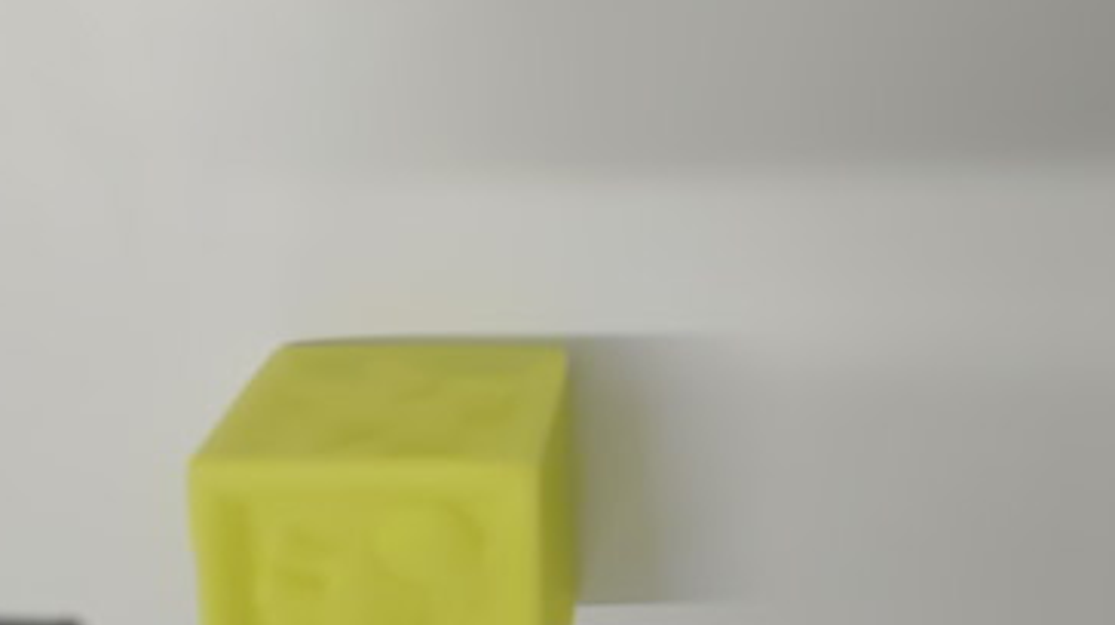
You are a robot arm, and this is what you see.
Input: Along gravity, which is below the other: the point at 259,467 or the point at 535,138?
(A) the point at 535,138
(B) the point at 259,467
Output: (A) the point at 535,138
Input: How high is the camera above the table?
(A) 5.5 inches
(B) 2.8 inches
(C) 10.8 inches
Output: (C) 10.8 inches
